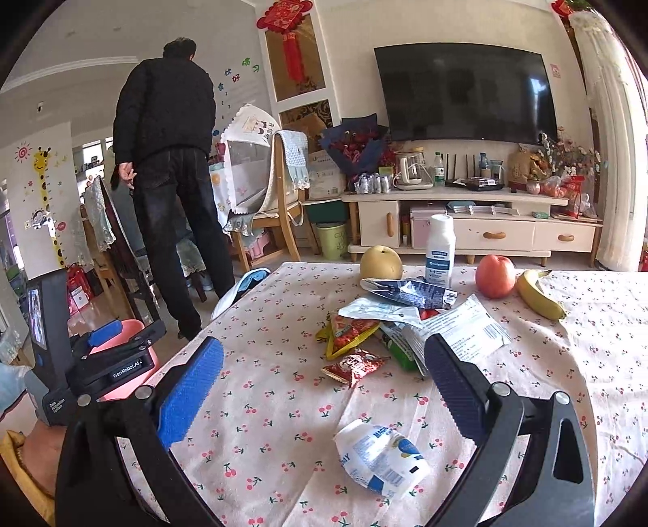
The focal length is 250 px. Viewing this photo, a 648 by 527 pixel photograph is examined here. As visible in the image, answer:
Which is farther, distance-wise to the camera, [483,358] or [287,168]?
[287,168]

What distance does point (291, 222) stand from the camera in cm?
159.3

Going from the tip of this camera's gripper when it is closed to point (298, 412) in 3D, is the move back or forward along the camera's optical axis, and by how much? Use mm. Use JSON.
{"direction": "forward", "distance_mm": 118}

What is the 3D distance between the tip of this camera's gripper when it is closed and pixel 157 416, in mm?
93

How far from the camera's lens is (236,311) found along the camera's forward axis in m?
0.468

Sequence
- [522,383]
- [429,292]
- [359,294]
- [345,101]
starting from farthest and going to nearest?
[345,101] > [359,294] > [429,292] > [522,383]

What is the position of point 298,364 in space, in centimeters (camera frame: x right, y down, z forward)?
(-3.7, 12.9, 31.9)

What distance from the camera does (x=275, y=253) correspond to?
1979 mm

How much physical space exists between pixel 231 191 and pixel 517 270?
1.334 m

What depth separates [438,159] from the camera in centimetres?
134.4

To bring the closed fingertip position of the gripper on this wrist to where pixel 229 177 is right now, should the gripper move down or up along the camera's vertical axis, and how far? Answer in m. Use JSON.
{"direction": "up", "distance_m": 0.528}

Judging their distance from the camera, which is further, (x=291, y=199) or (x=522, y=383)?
(x=291, y=199)

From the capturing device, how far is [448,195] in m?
1.249

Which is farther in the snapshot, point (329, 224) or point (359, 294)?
point (329, 224)

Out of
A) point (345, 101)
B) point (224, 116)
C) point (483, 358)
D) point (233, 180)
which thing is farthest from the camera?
point (224, 116)

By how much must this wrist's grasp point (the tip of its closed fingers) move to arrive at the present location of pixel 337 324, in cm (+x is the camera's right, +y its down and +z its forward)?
(1.4, 3.8, 19.7)

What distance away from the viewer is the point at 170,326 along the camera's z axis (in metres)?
1.272

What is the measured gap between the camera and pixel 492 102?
104.1 cm

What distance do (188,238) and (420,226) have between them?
1.367m

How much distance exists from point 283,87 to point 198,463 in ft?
6.925

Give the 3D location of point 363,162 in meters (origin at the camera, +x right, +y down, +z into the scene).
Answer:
(0.226, -0.639, 1.408)

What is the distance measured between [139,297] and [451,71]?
7.749 ft

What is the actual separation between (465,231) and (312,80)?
4.840ft

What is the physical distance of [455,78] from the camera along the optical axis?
1062 millimetres

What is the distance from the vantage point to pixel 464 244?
1.283 meters

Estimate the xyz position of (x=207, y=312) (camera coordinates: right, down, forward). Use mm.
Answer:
(-715, 267, 1369)

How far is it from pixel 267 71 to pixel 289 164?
1031 mm
